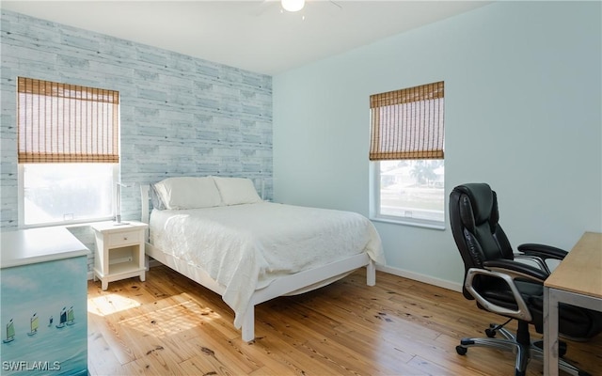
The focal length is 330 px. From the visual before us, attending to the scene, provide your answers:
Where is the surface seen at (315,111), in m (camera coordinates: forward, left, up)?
(4.36, -0.20, 1.03)

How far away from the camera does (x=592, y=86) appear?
2.38 metres

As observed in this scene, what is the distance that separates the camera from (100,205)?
3566 millimetres

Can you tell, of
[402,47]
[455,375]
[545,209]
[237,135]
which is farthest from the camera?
[237,135]

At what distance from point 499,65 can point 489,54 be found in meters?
0.14

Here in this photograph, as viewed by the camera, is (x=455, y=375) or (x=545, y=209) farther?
(x=545, y=209)

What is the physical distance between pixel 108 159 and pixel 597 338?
15.0 ft

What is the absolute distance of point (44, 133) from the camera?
10.3ft

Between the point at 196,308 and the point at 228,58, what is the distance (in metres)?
3.07

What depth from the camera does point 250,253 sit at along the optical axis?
86.8 inches

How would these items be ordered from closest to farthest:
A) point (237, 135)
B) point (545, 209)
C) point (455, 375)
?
point (455, 375) < point (545, 209) < point (237, 135)

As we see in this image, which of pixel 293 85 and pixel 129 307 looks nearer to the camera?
pixel 129 307

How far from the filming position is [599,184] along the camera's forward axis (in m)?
2.36

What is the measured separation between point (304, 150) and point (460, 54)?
7.24 ft

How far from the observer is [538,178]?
2641 mm

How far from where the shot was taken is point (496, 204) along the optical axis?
2.29 metres

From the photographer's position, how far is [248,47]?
12.5 ft

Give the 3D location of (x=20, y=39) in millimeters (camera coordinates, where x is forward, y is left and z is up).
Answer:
(2998, 2586, 1365)

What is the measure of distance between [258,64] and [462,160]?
2.89 meters

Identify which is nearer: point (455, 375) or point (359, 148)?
point (455, 375)

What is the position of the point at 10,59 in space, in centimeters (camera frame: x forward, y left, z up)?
(296, 264, 117)

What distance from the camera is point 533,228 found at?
106 inches

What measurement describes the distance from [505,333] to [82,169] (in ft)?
13.3
